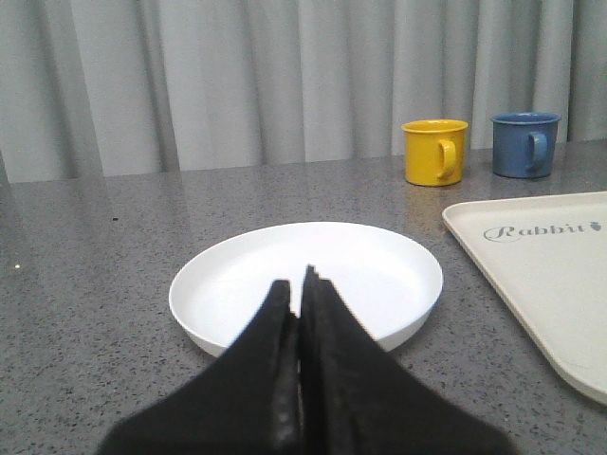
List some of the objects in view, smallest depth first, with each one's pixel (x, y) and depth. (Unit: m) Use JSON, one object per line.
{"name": "white bowl", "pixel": [391, 282], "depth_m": 0.338}
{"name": "beige tray", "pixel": [545, 257], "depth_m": 0.355}
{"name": "yellow mug", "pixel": [434, 149], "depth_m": 0.530}
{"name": "blue mug", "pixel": [524, 142], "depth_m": 0.534}
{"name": "gray curtain", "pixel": [88, 87], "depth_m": 0.671}

